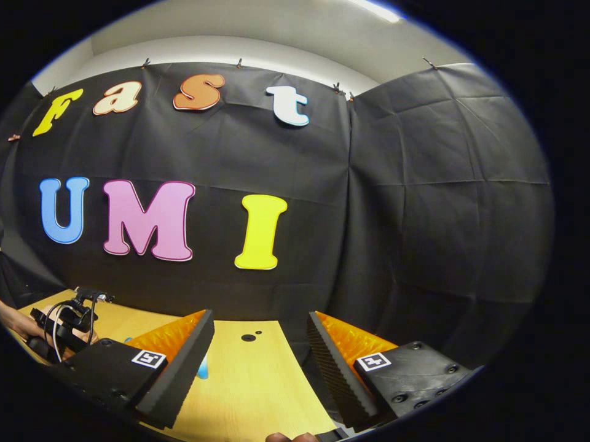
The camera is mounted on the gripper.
Give me the range from the camera to the surface at column 284, row 117.
A: 71.7 centimetres
B: 38.8 centimetres
A: 71.7 centimetres
Give me the range from the camera to the surface at column 148, row 204.
A: 54.2 centimetres
B: 81.6 centimetres
C: 122.8 centimetres
D: 36.1 centimetres
A: 54.2 centimetres
Give me the range from the camera to the surface at column 230, row 269.
A: 67.8 centimetres
B: 120.1 centimetres
C: 212.6 centimetres
D: 38.3 centimetres
A: 67.8 centimetres
Give me the range from the camera to the surface at column 245, row 245.
A: 102.5 centimetres
B: 69.2 centimetres
B: 69.2 centimetres
Give me the range from the camera to the surface at column 151, row 345.
A: 3.2 centimetres
B: 6.4 centimetres
B: 6.4 centimetres
Give me the range from the camera to the surface at column 107, row 144.
A: 62.1 centimetres
B: 44.3 centimetres
B: 44.3 centimetres
What's the depth to the surface at column 275, row 193?
A: 8.8 centimetres
B: 35.9 centimetres
C: 72.6 centimetres
D: 17.7 centimetres
C: 72.6 centimetres
distance from the surface at column 230, row 269 to the surface at column 148, row 204?
A: 40.7 centimetres
B: 20.6 centimetres
C: 80.3 centimetres
D: 10.5 centimetres
A: 40.7 centimetres
